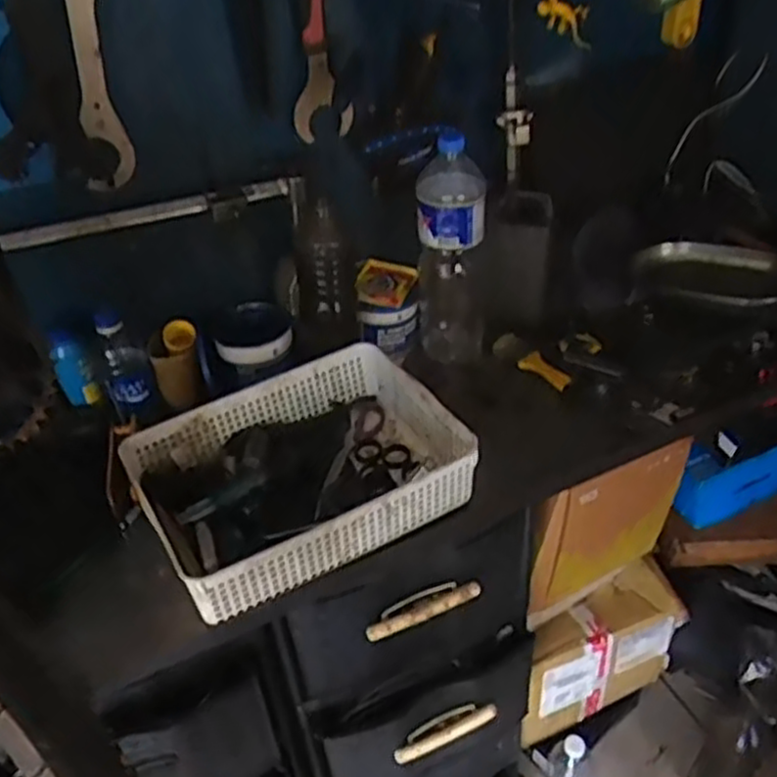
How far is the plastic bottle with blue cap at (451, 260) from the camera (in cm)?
101.3
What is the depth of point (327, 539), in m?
0.806
